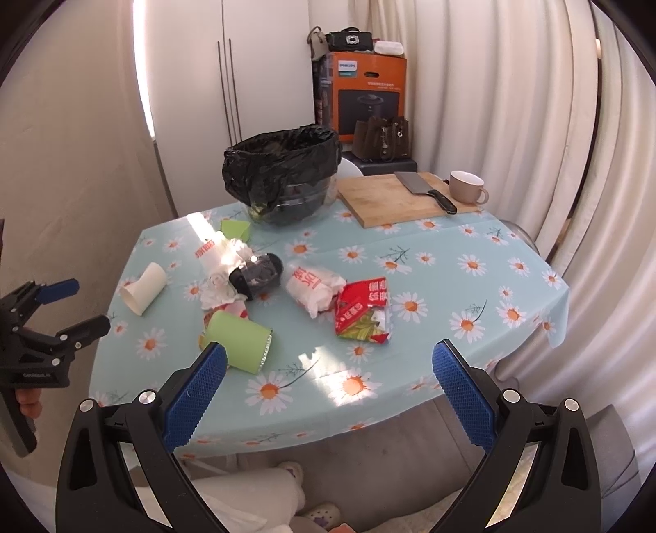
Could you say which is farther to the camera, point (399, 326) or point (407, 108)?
point (407, 108)

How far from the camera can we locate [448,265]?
447mm

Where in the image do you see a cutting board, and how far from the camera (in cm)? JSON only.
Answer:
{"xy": [393, 200], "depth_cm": 60.5}

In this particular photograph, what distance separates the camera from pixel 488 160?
77.6 centimetres

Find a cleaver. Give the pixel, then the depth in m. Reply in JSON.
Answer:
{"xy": [426, 185], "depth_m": 0.666}

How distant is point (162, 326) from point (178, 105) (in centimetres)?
137.3

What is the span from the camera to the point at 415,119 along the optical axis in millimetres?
1122

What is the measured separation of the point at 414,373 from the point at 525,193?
0.824m

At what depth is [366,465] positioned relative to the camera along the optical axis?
29.64 inches

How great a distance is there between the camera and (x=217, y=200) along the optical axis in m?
1.519

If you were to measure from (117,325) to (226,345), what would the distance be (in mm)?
288

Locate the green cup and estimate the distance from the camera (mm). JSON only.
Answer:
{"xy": [239, 340], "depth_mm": 294}

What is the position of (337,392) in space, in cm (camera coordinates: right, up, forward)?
(1.3, -14.7, 28.6)

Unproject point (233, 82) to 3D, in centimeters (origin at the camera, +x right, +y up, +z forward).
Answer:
(-53.3, 108.3, 105.7)

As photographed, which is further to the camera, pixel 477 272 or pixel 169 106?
pixel 169 106

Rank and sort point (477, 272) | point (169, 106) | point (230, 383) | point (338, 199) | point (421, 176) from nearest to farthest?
point (230, 383)
point (477, 272)
point (338, 199)
point (421, 176)
point (169, 106)

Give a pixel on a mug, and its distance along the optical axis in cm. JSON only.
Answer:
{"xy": [468, 185], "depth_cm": 55.3}

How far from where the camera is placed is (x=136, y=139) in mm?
865

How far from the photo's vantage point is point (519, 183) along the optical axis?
2.298 ft

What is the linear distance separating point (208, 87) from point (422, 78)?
1.166 metres

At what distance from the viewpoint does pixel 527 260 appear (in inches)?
17.69
